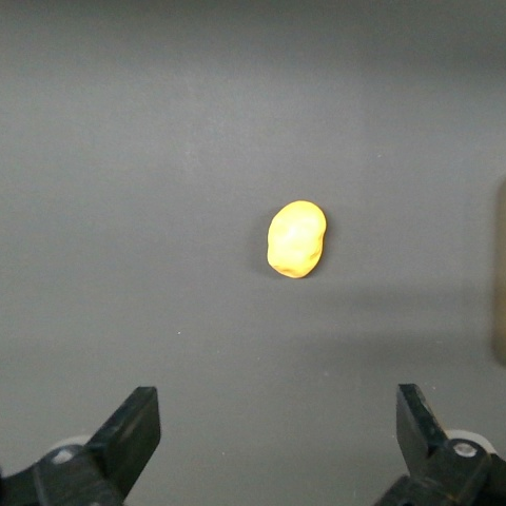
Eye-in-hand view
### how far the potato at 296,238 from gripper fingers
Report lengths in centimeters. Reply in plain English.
My estimate: 31.6cm.

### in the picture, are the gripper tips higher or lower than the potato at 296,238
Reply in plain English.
In the picture, the gripper tips appear lower than the potato at 296,238.

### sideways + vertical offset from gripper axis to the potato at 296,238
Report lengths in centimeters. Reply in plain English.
Shift 0.1cm right and 5.7cm up.

